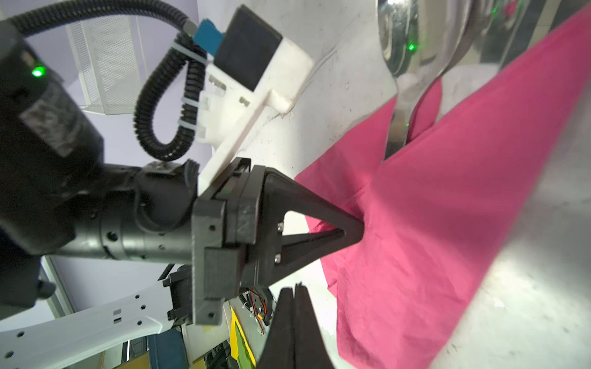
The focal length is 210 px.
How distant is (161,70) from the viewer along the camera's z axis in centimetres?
11.6

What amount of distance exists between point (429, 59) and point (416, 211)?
7.2 centimetres

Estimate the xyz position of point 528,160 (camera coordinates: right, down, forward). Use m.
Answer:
(0.088, -0.006, 0.078)

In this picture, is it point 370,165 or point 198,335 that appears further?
point 198,335

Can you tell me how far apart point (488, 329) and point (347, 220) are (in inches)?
3.22

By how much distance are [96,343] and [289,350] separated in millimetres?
357

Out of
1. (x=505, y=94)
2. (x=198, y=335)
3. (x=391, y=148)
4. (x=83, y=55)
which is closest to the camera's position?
(x=505, y=94)

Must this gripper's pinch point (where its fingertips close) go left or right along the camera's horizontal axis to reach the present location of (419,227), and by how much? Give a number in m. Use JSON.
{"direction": "right", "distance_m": 0.067}

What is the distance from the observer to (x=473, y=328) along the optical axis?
105mm

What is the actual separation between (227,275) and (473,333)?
0.126 m

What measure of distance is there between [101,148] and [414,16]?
0.569ft

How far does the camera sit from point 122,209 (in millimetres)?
112

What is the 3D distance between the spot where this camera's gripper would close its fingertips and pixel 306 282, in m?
0.158

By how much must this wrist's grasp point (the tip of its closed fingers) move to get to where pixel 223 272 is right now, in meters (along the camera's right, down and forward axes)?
(-0.031, -0.009, 0.002)

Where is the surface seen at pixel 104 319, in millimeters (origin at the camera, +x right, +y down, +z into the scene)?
(-251, 178, 278)

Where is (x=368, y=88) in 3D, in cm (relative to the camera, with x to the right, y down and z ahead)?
(4.9, -5.4, 13.4)

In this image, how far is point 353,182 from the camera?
0.152m

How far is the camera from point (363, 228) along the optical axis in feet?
0.476

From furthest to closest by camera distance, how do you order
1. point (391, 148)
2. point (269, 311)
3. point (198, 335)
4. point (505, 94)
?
point (198, 335) → point (269, 311) → point (391, 148) → point (505, 94)

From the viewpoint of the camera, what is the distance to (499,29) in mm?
81

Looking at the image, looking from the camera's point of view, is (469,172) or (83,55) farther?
(83,55)

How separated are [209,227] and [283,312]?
0.044m

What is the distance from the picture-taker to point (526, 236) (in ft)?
0.275

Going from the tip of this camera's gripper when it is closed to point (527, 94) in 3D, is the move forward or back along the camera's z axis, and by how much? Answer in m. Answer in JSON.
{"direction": "back", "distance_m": 0.019}

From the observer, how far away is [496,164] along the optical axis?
0.277 ft

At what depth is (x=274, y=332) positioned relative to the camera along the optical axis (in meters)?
0.067
